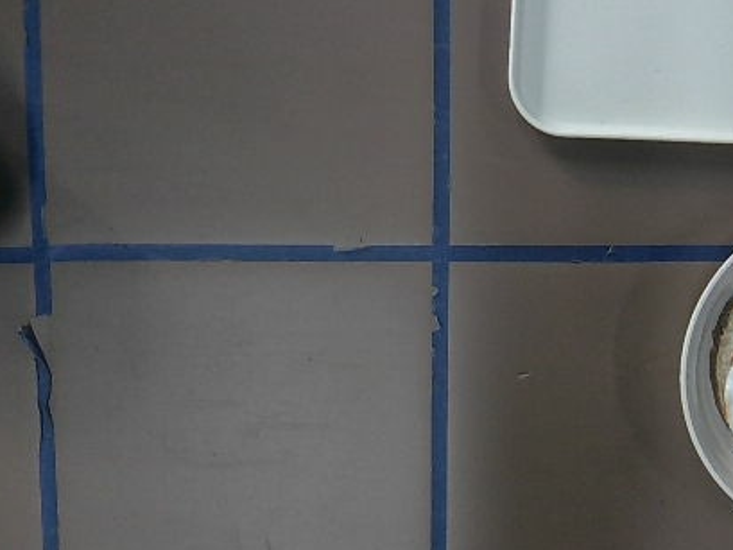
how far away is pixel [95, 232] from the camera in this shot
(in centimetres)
51.9
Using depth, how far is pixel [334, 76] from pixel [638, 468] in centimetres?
29.9
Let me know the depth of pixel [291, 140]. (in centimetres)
50.3
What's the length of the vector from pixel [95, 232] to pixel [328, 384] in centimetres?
16.7
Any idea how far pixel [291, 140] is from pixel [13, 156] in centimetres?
16.7
